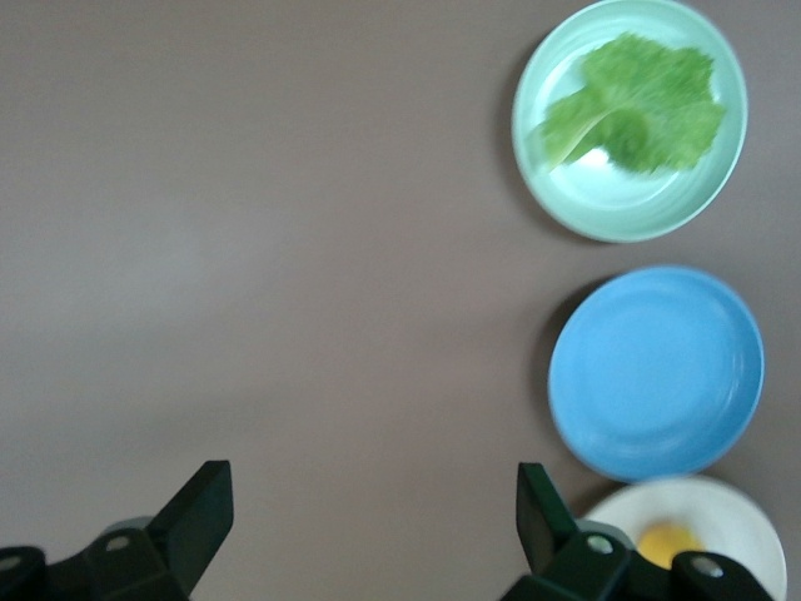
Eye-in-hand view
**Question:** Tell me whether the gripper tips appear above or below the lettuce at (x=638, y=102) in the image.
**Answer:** Below

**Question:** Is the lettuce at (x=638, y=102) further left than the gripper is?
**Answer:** No

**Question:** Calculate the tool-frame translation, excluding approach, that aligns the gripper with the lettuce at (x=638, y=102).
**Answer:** Right by 8.2 inches, then up by 8.3 inches

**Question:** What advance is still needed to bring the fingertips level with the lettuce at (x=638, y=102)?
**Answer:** 10.3 inches

